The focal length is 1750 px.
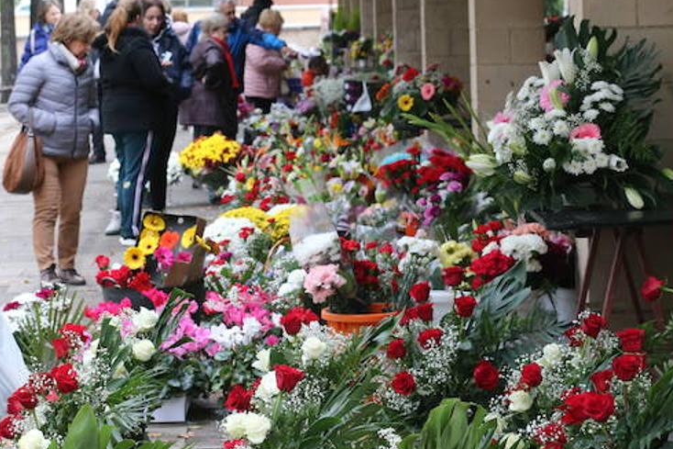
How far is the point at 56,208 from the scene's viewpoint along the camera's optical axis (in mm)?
11455

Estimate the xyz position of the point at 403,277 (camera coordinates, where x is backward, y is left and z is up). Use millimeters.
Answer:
(-7742, -297, -235)

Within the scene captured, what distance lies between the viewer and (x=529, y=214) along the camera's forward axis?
6.86 m

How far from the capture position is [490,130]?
7.05 m

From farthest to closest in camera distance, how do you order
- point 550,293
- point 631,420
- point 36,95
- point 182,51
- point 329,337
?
point 182,51
point 36,95
point 550,293
point 329,337
point 631,420

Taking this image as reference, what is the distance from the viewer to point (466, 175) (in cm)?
875

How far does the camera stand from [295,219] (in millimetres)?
9270

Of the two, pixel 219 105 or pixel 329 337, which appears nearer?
pixel 329 337

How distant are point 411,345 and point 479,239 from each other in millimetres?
1546

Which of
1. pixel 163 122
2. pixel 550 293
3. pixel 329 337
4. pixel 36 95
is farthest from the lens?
pixel 163 122

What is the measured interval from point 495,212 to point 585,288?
1.02 m

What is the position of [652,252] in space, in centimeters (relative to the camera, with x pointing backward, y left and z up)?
(-749, -134, -12)

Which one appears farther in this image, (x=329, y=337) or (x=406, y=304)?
(x=406, y=304)

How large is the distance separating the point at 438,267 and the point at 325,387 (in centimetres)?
226

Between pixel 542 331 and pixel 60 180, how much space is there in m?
5.85

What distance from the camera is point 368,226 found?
9.49 metres

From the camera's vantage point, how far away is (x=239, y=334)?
781 centimetres

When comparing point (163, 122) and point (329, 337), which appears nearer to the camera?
point (329, 337)

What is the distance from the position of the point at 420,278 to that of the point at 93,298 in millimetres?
3778

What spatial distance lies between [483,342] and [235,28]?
11636 millimetres

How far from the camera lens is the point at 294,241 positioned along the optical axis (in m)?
9.20

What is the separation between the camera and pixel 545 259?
24.4ft

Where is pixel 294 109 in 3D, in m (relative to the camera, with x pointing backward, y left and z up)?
(-17.29, 0.41, 1.13)
